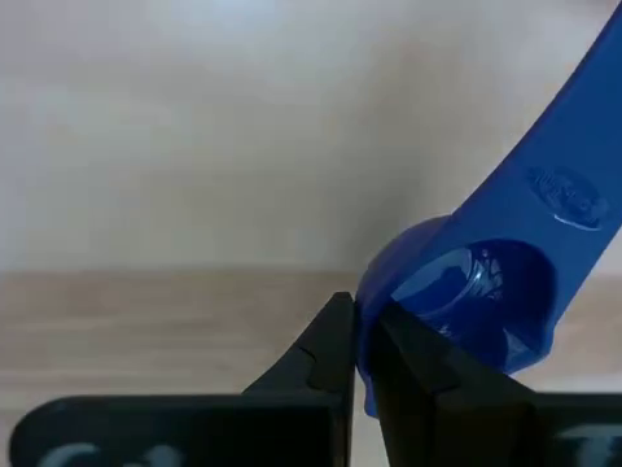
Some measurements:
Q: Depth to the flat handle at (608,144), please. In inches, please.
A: 3.3
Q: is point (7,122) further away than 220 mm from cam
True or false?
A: False
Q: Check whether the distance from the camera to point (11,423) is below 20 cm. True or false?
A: True
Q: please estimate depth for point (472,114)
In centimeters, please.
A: 13.6
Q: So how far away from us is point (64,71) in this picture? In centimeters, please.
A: 10.4
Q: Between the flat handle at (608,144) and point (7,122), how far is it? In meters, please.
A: 0.136
